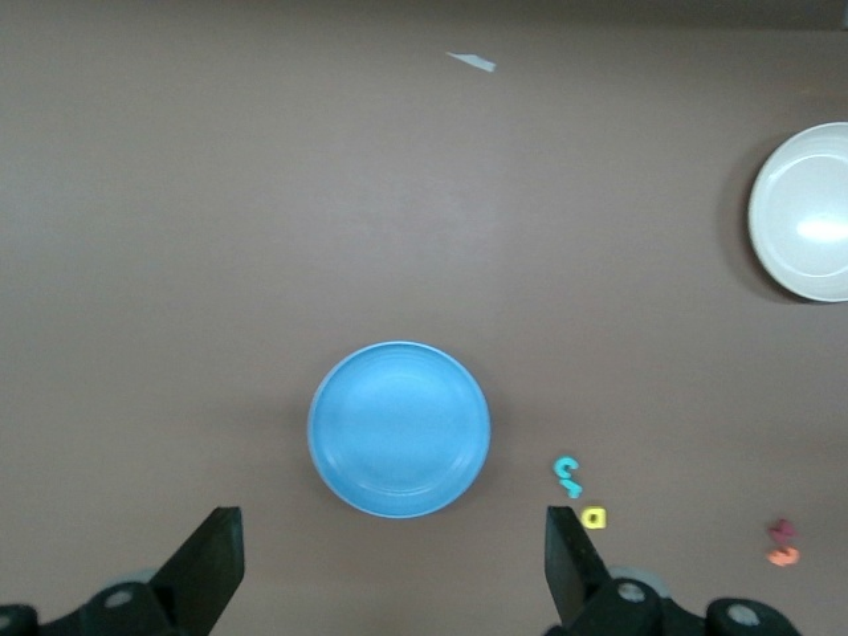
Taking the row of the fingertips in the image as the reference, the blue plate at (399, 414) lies above it.
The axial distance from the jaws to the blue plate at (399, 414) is 0.417 m.
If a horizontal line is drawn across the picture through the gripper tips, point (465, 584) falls below it.
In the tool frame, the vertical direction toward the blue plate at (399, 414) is down.
